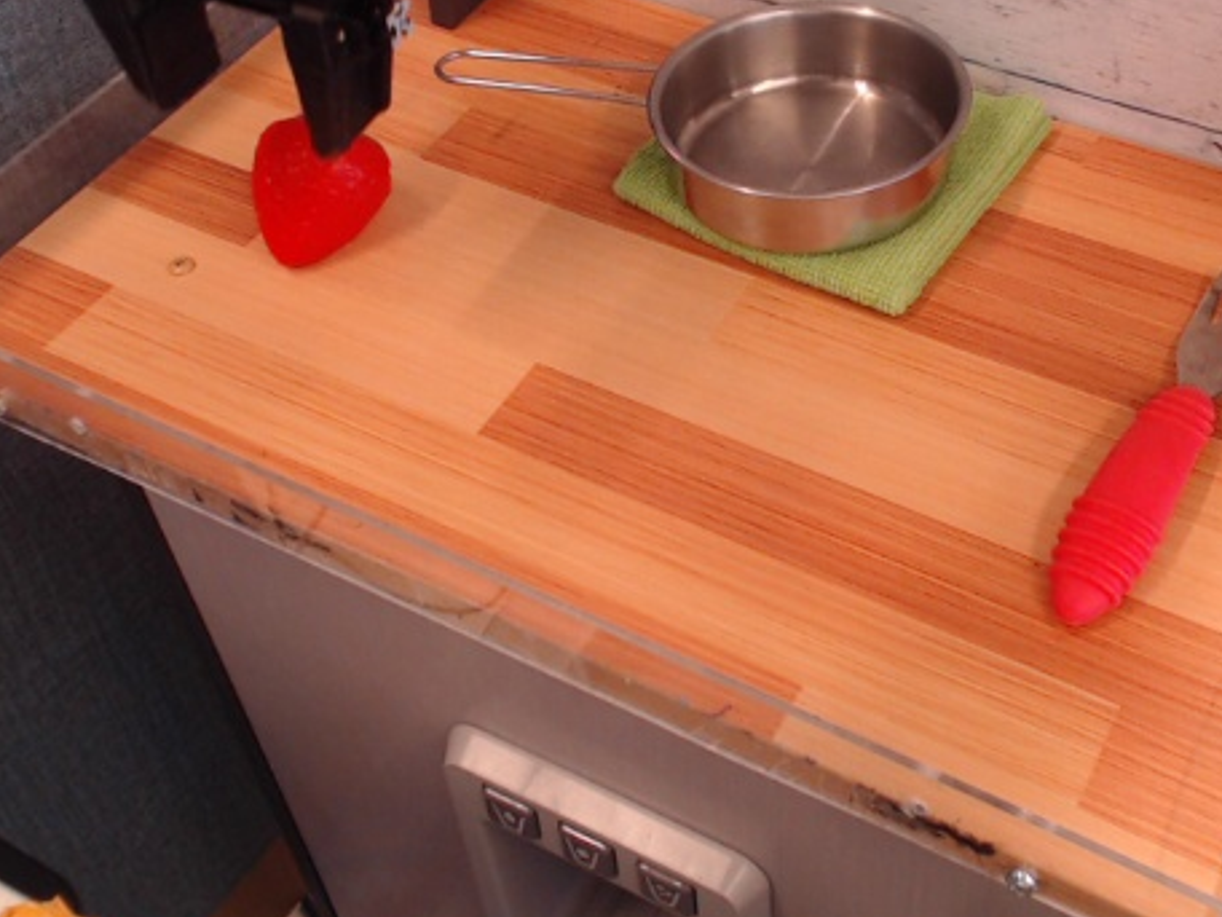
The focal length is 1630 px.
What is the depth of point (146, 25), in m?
0.436
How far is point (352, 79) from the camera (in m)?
0.413
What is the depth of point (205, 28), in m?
0.458
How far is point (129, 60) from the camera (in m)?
0.440
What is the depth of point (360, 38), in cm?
41.0
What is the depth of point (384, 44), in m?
0.407
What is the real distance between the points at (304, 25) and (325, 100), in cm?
2.4
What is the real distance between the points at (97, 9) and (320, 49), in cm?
7.2
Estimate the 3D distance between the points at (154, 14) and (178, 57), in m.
0.016
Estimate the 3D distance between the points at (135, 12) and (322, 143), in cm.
6.0
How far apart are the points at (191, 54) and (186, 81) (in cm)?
0.8
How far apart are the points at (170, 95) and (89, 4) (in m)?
0.034
